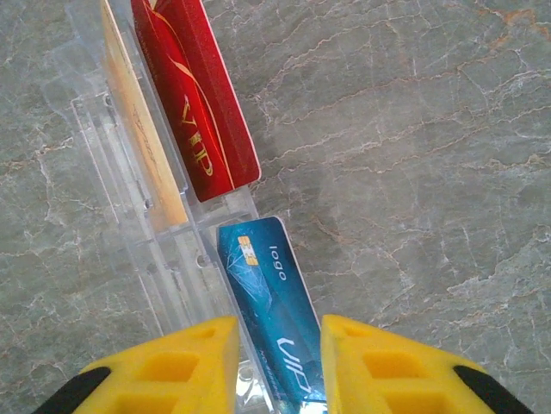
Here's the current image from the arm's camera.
Which way, left or right, should the blue credit card near x=267, y=284 be dragged across the image to reach the red card near x=181, y=49?
Answer: left
Image-space vertical direction needed to move the blue credit card near x=267, y=284 onto the red card near x=181, y=49: up or down?
Answer: up
